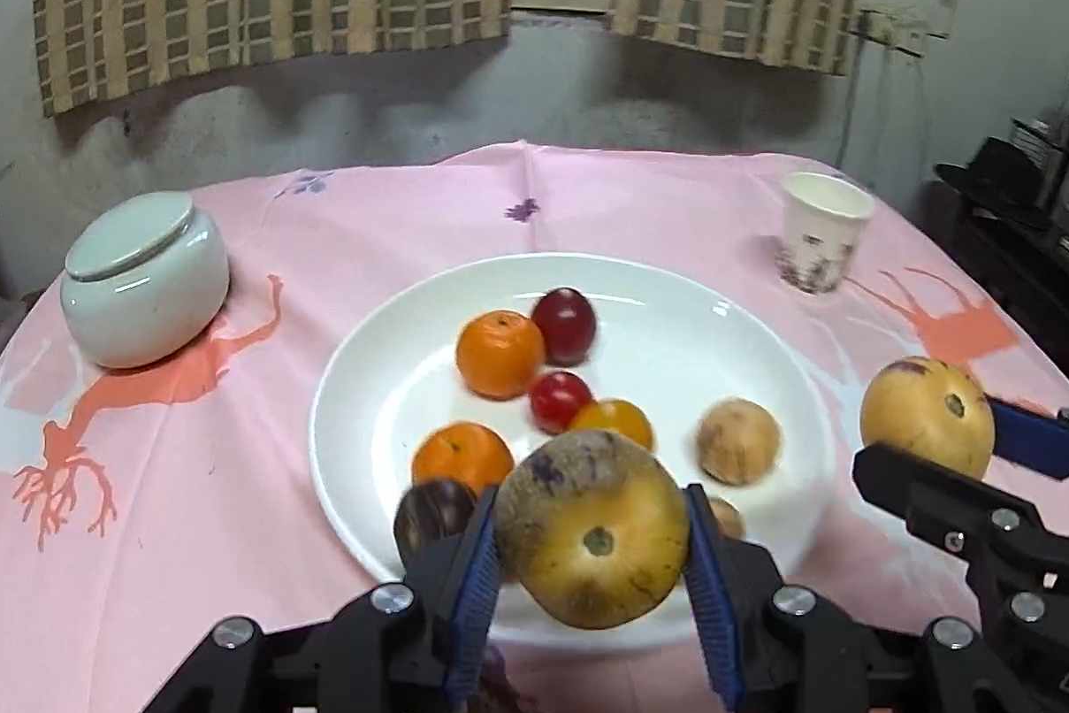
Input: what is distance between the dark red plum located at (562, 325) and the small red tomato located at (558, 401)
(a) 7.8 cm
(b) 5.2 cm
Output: (b) 5.2 cm
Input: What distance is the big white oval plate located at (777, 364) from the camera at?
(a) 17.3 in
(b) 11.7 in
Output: (b) 11.7 in
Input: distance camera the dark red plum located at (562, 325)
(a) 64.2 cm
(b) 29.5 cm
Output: (b) 29.5 cm
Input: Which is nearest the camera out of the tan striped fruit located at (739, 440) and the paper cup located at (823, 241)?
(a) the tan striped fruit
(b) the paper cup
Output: (a) the tan striped fruit
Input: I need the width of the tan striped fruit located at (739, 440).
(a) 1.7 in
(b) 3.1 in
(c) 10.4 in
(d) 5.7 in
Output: (a) 1.7 in
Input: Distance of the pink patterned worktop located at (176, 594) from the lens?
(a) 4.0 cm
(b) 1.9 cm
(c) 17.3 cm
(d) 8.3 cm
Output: (c) 17.3 cm
